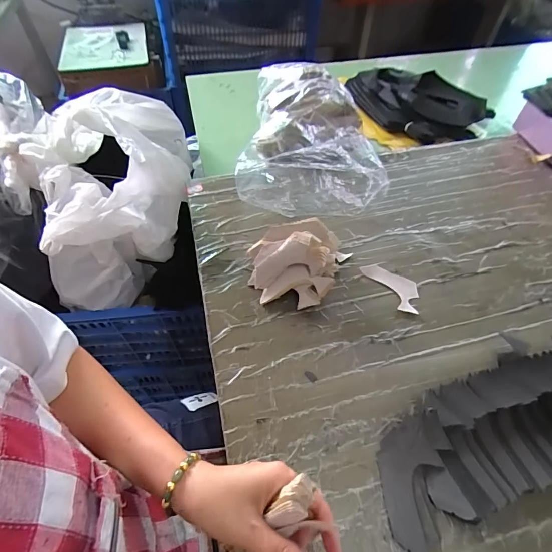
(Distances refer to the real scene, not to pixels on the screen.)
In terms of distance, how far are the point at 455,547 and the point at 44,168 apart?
709 mm

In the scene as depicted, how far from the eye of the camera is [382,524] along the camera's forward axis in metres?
0.347

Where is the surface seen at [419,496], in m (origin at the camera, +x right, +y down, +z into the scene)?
(0.144, 0.221, 0.357)

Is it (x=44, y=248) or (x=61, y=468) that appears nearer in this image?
(x=61, y=468)

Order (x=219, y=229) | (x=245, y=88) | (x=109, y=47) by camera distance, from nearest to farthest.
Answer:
(x=219, y=229), (x=245, y=88), (x=109, y=47)

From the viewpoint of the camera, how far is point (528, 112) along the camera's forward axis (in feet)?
2.232

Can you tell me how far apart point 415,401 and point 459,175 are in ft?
1.422

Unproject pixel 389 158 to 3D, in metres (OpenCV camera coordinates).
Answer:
(0.212, -0.221, 0.666)

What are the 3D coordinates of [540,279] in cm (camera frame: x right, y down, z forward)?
(38.9, 0.6, 52.2)

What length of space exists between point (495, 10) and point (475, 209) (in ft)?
5.709

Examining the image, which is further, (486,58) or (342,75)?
(486,58)

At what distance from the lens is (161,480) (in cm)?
28.9

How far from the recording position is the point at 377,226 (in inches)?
22.54

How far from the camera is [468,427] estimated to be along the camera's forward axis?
377mm

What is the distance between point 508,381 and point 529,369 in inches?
1.00

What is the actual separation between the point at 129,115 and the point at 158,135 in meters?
0.054

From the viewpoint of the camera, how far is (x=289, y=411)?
40.4cm

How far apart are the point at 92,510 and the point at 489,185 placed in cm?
71.2

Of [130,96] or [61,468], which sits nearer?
[61,468]

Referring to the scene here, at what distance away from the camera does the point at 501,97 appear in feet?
4.055

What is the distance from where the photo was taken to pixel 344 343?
45.7 cm

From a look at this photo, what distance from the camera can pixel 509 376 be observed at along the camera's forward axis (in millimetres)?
389

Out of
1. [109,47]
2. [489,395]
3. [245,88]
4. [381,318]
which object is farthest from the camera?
[109,47]
